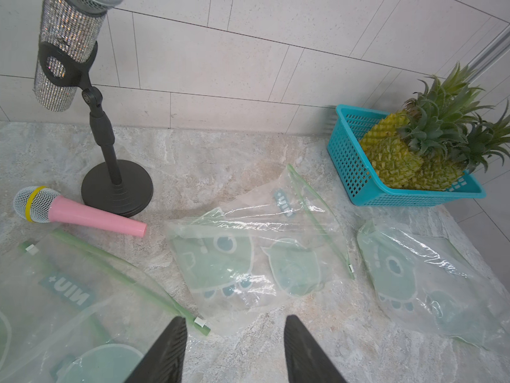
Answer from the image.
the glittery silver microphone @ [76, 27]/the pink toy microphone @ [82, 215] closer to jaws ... the glittery silver microphone
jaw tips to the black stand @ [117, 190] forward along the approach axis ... 267 millimetres
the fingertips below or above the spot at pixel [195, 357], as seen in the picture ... above
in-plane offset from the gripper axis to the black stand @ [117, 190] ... 202 millimetres left, 60 millimetres down
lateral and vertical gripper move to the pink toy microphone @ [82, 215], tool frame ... 227 millimetres left, 71 millimetres down
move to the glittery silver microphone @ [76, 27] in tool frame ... 135 millimetres left, 129 millimetres up, 159 millimetres forward
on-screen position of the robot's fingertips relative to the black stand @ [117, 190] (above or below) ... below
